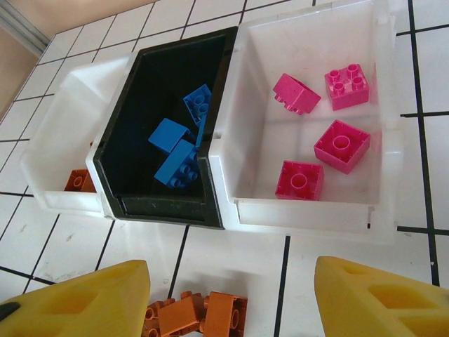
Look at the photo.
Looking from the camera, where would a wedge on the small blue plastic brick at 179,170 stop it from drifting sideways into the pink brick at 344,144, left or right? right
Suppose the pink brick at 344,144 gets flicked horizontally so it leaves the picture as soon as possible. Does it go left or right? right
